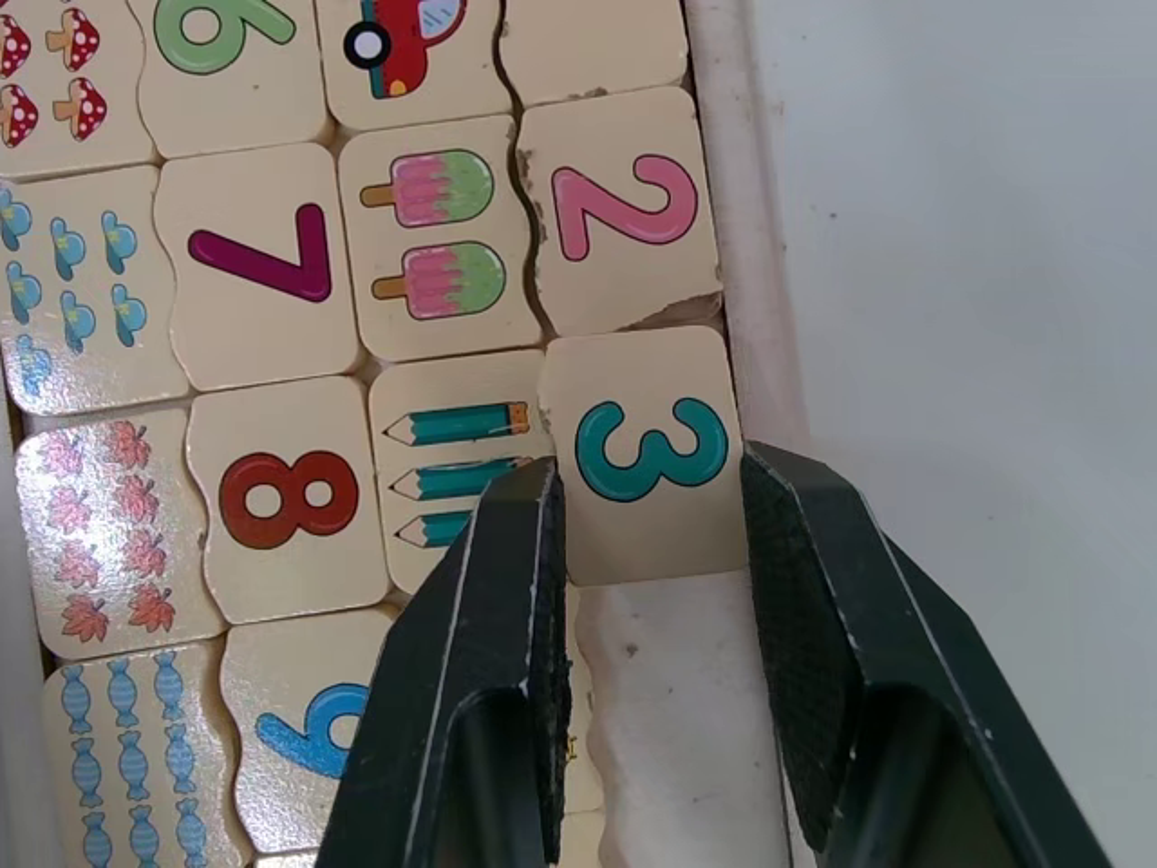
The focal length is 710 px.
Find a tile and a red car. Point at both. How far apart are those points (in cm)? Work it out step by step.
Tile: at (436, 216), depth ≈ 10.7 cm
Red car: at (387, 44), depth ≈ 10.7 cm
Gap in the image plane ≈ 2.7 cm
Depth gap = 10.7 - 10.7 = 0.0 cm
Distance = √(gap in the image plane² + depth gap²) = √(2.7² + 0.0²) = 2.7 cm
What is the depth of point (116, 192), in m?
0.107
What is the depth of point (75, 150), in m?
0.107
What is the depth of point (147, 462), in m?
0.108
